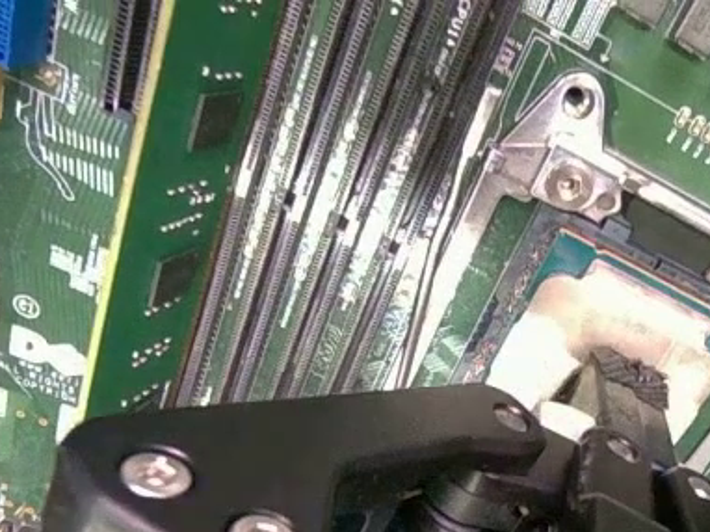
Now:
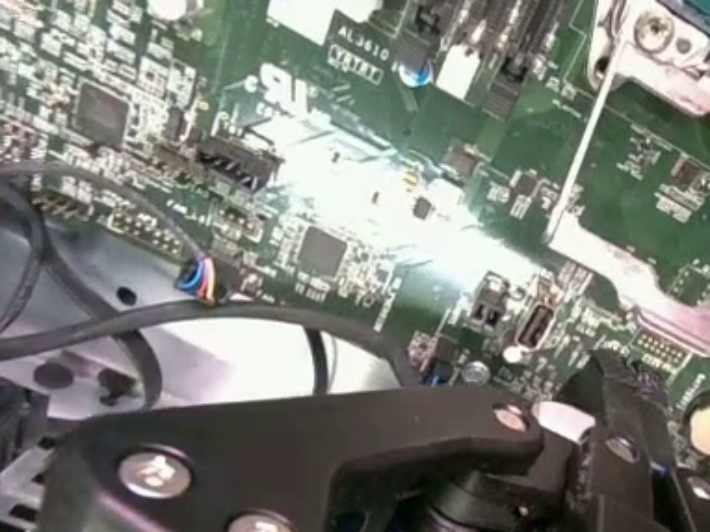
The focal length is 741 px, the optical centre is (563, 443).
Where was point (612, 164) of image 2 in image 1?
out of view
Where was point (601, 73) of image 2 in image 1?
hidden
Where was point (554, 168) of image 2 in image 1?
out of view
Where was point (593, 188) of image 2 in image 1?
out of view
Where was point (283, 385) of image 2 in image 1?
out of view
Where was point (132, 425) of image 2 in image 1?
on the gripper
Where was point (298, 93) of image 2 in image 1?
hidden
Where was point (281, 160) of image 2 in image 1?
out of view
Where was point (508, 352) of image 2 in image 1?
out of view
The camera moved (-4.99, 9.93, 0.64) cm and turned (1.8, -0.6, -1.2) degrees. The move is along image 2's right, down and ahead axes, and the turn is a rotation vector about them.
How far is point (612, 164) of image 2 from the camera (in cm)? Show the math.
In image 1: out of view, so can't triangulate
Depth by eye ~ 18.3 cm
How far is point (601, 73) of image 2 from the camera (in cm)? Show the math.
In image 1: hidden, so can't triangulate
Depth by eye ~ 17.2 cm
